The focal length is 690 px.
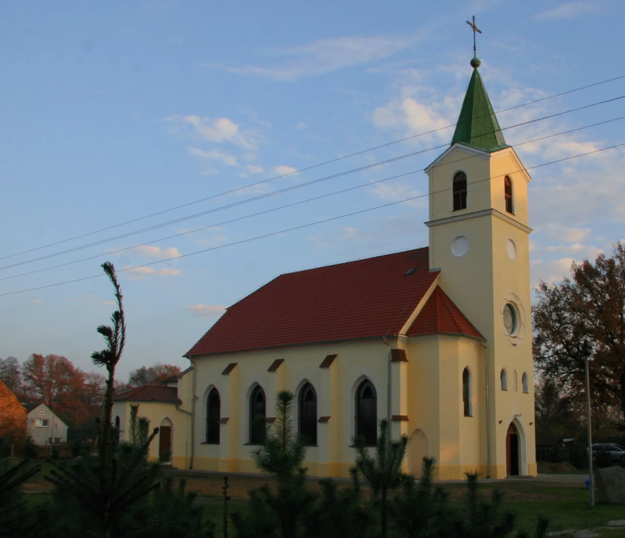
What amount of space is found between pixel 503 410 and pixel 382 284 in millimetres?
7571

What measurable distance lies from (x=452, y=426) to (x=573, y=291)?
18.9 m

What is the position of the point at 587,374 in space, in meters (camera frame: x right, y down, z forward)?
(7.11, 2.72, 17.89)

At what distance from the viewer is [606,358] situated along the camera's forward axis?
39.4 meters

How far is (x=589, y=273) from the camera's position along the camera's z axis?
41375mm

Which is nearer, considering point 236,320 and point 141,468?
point 141,468

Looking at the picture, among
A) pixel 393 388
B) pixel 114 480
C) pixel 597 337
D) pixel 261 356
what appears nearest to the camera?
pixel 114 480

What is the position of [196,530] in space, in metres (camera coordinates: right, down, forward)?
(-1.12, 2.51, 6.65)

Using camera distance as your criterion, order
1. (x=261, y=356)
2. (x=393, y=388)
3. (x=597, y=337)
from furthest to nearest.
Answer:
(x=597, y=337) → (x=261, y=356) → (x=393, y=388)

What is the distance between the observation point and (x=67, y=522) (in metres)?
5.93

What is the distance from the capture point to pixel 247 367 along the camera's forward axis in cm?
3403

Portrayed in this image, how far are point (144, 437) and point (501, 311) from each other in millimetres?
24143

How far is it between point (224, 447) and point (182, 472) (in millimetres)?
2271

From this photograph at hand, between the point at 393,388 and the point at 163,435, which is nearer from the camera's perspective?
the point at 393,388

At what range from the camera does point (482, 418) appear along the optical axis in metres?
28.2

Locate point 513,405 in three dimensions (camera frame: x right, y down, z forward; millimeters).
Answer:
(8569, 5828, 29438)

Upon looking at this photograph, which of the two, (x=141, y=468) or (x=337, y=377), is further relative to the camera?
(x=337, y=377)

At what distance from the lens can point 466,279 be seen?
97.5 ft

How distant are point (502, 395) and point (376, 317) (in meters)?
6.12

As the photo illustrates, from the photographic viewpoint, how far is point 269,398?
32031mm

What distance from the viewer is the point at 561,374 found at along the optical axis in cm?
4291

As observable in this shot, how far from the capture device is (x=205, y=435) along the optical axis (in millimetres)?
35594

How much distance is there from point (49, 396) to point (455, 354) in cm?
5660
